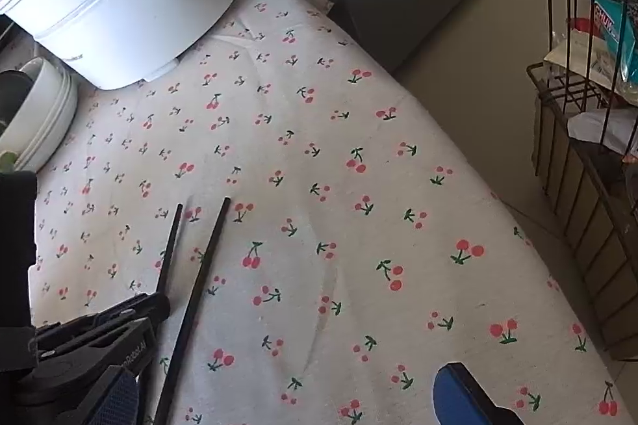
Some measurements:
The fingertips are 0.074 m off the table.
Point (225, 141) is 0.000 m above the table.
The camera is 0.196 m above the table.
